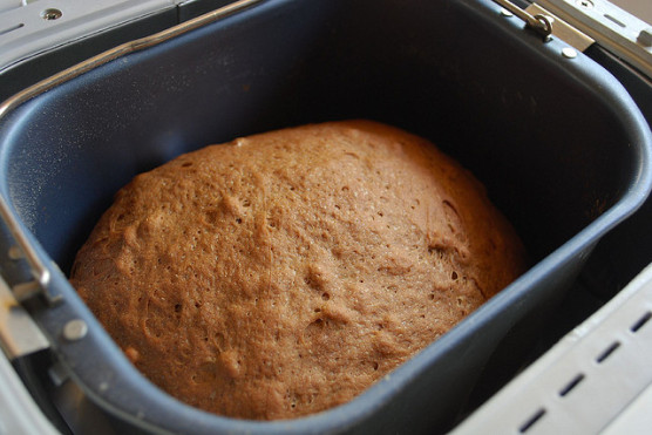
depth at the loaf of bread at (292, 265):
32 cm.
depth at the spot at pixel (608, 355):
27 cm.
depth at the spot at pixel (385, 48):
39 cm.
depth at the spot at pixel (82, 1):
34 cm.
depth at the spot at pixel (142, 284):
32 cm.
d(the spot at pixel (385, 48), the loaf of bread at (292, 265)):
12 cm.
